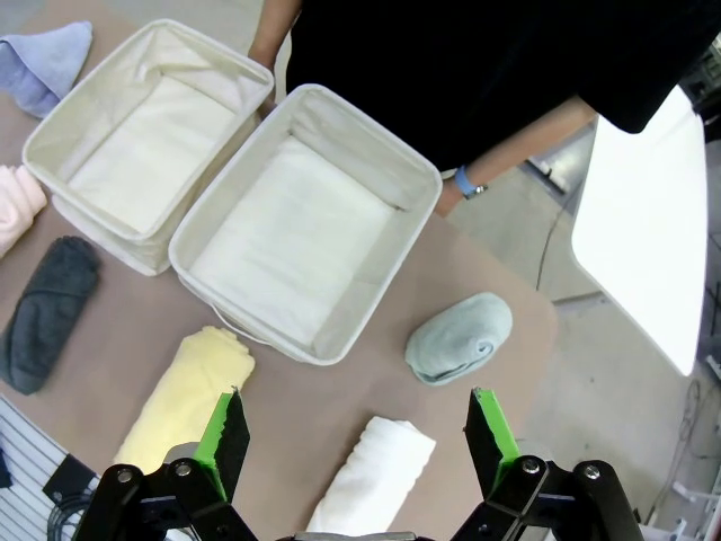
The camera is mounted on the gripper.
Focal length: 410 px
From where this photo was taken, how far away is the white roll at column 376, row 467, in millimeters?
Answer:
About 480 mm from the camera.
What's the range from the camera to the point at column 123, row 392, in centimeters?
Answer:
Roughly 45.4 cm from the viewpoint.
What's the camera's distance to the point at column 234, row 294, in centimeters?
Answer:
It's about 51.9 cm away.
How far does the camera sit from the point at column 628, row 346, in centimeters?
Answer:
Close to 204.4 cm.
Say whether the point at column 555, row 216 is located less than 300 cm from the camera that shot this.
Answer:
Yes.
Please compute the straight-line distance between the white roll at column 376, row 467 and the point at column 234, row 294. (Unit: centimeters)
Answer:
Somewhere around 28.8 cm.
